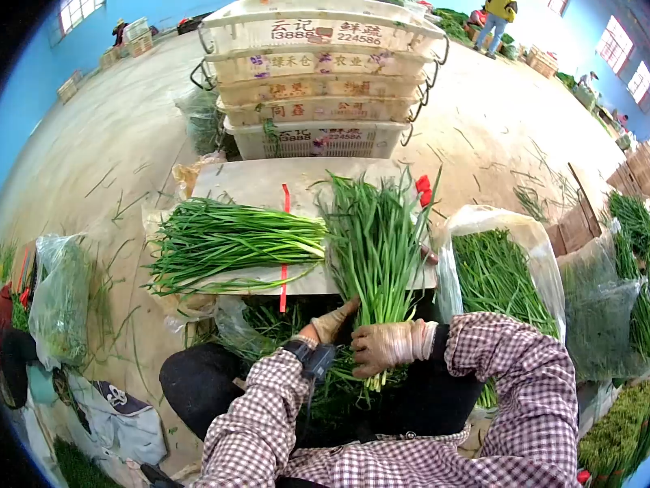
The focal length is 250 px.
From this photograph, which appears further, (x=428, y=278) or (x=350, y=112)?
(x=350, y=112)

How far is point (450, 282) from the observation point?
0.561 metres

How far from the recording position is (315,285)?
1.843ft

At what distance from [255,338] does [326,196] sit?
430 mm

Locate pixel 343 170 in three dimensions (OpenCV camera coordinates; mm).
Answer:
(54, -219, 721)

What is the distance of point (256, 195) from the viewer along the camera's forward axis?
0.670 m

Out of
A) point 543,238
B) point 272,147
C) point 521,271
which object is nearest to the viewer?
point 543,238

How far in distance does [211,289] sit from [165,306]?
0.333m

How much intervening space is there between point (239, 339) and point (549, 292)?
0.968m

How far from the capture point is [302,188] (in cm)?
68.5

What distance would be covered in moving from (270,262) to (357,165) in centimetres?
39.6

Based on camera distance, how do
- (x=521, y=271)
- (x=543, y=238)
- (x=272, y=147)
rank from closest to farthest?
(x=543, y=238) → (x=521, y=271) → (x=272, y=147)

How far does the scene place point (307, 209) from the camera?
65.2 cm

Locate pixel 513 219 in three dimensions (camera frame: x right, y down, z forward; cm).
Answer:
(55.3, -7.7, 58.2)

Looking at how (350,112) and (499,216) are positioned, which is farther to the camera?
(350,112)

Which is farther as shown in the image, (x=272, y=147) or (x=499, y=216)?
(x=272, y=147)

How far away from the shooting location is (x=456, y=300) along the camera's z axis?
541 millimetres

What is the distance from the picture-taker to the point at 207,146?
105.1cm

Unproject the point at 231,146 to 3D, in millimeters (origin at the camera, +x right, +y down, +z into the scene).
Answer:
(-473, -478, 1111)

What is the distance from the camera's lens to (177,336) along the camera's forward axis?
0.776 metres

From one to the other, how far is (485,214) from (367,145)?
0.511 m

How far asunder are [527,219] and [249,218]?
0.775 meters

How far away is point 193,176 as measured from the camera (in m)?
0.821
